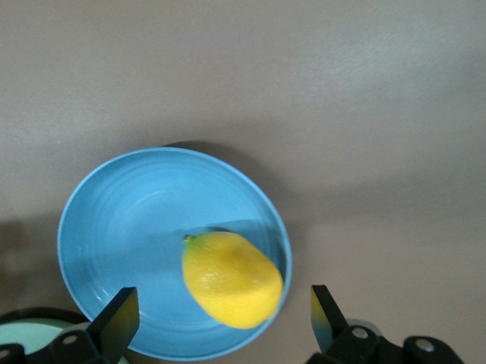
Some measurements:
If I wanted my jaws lined up with the blue plate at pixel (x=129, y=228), how far would I slide sideways?
(A) 90 millimetres to the right
(B) 90 millimetres to the left
(B)
Q: how far are the fingertips from the lemon?
(A) 23 millimetres
(B) 12 millimetres
(C) 7 millimetres
(D) 42 millimetres
(D)
Quick check: fingertips to the blue plate, along the approach axis, how far?
(A) 98 millimetres
(B) 264 millimetres
(C) 59 millimetres
(D) 161 millimetres
(A)
by how far is the blue plate above or below the gripper axis in the wrist cam image
A rough figure will do.
8 millimetres up.
